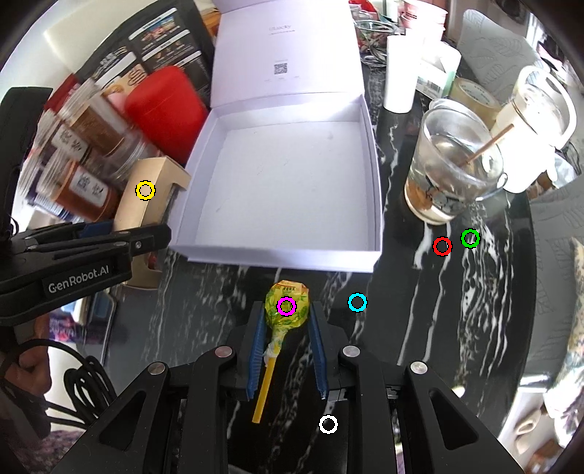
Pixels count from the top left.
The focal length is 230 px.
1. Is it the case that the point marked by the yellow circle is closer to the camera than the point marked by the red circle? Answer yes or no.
yes
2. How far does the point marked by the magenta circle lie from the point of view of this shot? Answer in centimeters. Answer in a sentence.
Seen from the camera, the point marked by the magenta circle lies at a depth of 11.9 cm.
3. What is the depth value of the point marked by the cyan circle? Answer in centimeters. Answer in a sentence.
The point marked by the cyan circle is at a depth of 22.6 cm.
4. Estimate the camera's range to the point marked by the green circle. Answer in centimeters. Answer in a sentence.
In camera coordinates, the point marked by the green circle has a depth of 21.0 cm.
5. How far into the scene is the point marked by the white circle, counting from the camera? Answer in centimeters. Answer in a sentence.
The photo places the point marked by the white circle at a depth of 19.3 cm.
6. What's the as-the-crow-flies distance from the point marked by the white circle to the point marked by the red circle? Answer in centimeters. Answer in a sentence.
As the crow flies, the point marked by the white circle to the point marked by the red circle is 24.4 cm.
